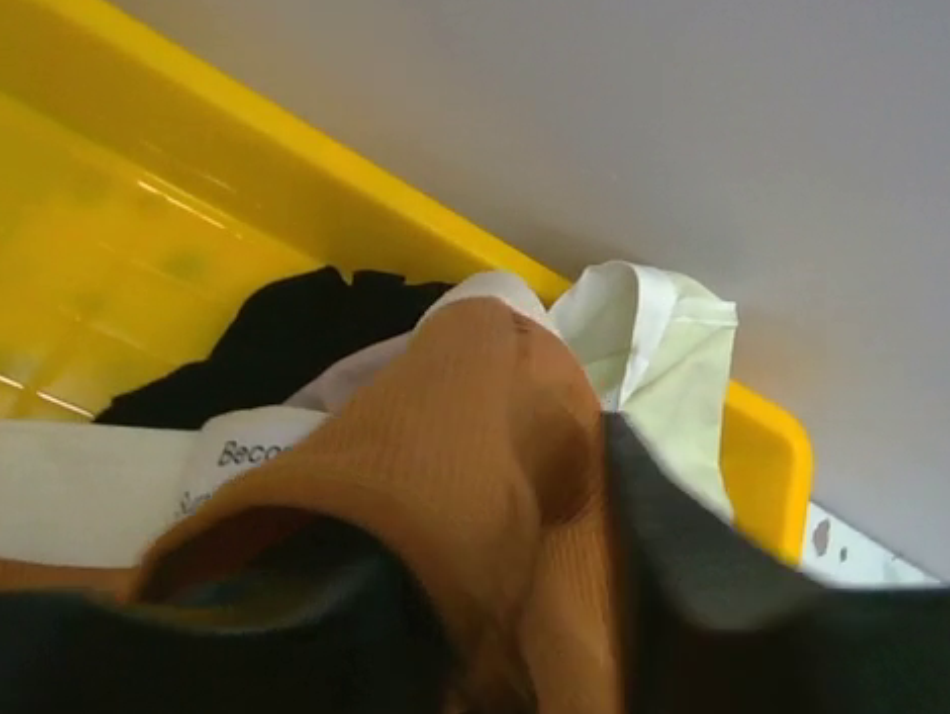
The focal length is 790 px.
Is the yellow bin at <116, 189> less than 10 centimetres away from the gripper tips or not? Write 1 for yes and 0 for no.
0

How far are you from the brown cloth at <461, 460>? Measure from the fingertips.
3.7 centimetres.

